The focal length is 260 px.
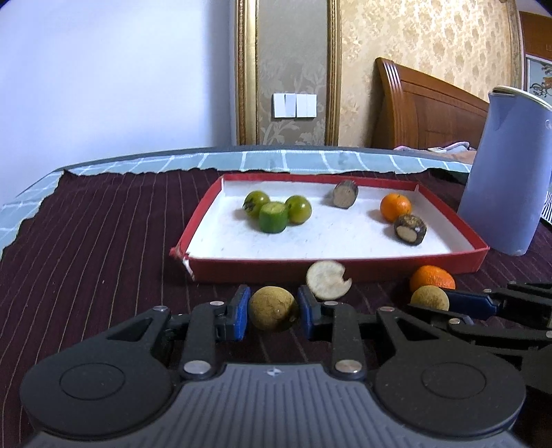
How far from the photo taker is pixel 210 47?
2.416 feet

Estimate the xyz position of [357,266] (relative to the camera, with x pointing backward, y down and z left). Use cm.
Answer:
(-20.7, 3.2, -7.1)

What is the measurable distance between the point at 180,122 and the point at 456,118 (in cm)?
145.6

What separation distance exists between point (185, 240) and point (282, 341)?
12.5 cm

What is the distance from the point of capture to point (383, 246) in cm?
27.4

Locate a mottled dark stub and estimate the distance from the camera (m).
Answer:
(410,229), 0.267 m

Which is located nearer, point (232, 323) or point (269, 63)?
point (232, 323)

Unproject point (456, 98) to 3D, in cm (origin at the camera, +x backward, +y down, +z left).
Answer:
(-109.1, -77.5, -108.6)

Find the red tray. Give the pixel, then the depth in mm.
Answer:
(379, 270), 213 mm

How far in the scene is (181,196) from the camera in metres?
0.383

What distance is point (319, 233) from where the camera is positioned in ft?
0.977

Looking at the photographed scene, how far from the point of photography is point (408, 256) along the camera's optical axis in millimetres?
205

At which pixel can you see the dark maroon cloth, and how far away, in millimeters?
[86, 248], 266 millimeters

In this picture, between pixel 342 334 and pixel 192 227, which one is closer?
pixel 342 334

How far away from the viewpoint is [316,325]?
0.098m

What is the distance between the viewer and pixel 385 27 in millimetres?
836

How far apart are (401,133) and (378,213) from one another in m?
0.861

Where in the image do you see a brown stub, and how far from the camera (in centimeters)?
(345, 194), 34.0 centimeters

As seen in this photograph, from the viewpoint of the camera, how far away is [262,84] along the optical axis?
793mm

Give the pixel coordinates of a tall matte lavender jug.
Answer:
(506, 172)

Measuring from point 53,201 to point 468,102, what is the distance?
2.002m

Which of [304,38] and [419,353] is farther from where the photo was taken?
[304,38]
